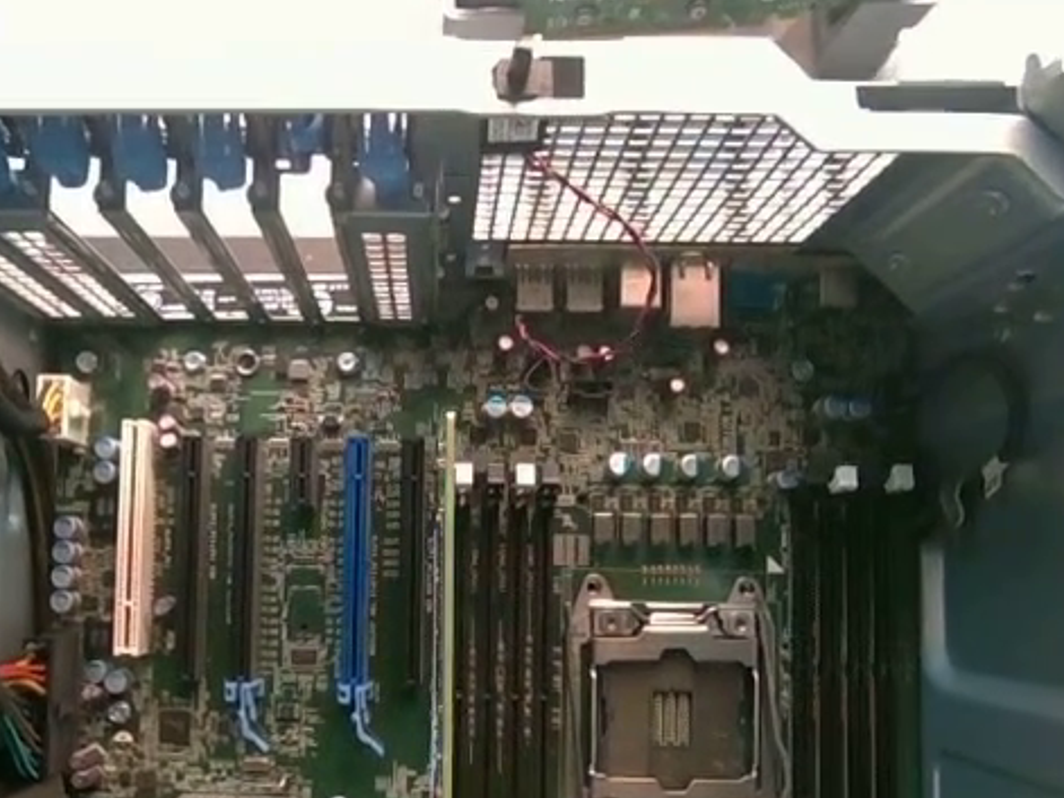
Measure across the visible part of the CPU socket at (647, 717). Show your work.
Real size ≈ 7.6 cm
Endpoints: (566, 716), (773, 719)
Size in the image = √((773 − 566)² + (719 − 716)²) = 207 px
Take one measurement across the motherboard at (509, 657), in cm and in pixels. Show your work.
Real size ≈ 30.5 cm
Endpoints: (87, 665), (916, 651)
Size in the image = √((916 − 87)² + (665 − 651)²) = 829 px
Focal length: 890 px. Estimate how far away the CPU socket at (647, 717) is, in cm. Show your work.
Depth = focal length × real size / size in the image = 890 × 7.6 / 207 = 32.7 cm
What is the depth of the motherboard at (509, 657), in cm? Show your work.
Depth = focal length × real size / size in the image = 890 × 30.5 / 829 = 32.7 cm
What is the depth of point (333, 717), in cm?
33.0
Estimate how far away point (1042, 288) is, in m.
0.249
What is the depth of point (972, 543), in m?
0.302
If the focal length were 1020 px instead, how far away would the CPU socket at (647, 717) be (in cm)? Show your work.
Depth = focal length × real size / size in the image = 1020 × 7.6 / 207 = 37.4 cm
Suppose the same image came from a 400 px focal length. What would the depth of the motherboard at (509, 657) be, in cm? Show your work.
Depth = focal length × real size / size in the image = 400 × 30.5 / 829 = 14.7 cm
